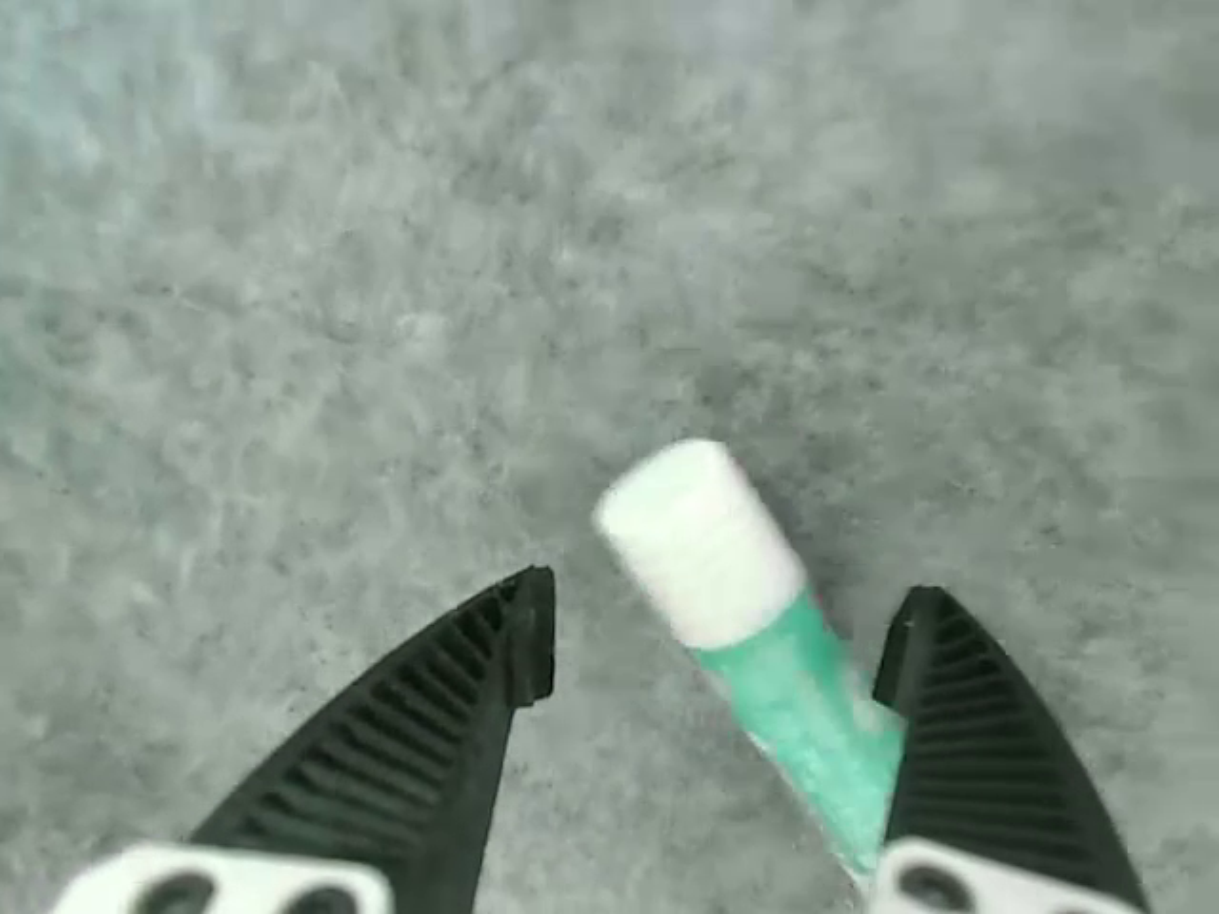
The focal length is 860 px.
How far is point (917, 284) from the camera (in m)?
0.11
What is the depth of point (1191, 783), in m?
0.14
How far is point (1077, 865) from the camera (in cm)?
7.6
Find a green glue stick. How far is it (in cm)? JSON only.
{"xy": [688, 524], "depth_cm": 10.7}
